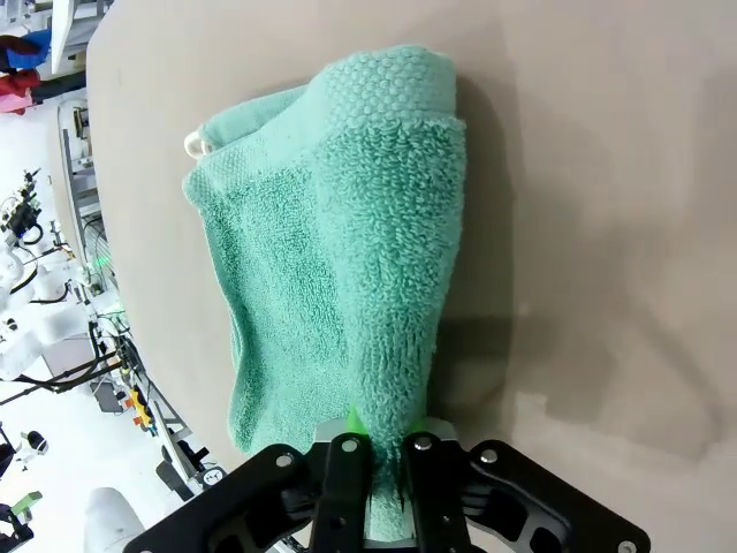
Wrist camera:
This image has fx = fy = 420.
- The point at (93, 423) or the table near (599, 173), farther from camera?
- the point at (93, 423)
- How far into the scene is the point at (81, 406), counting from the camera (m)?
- 2.35 metres
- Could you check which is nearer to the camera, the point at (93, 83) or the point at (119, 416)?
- the point at (93, 83)
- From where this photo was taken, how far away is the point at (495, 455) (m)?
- 0.10 metres
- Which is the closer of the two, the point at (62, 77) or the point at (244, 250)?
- the point at (244, 250)
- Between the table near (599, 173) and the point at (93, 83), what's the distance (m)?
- 0.63 metres
